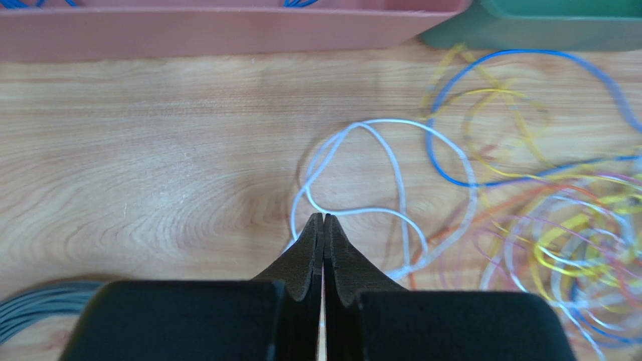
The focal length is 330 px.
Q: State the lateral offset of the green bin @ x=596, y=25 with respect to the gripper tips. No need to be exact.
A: right: 5 in
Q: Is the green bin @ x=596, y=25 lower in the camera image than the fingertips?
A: no
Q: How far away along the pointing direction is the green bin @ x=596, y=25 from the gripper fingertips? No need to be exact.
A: 3 in
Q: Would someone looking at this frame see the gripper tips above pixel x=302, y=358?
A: yes
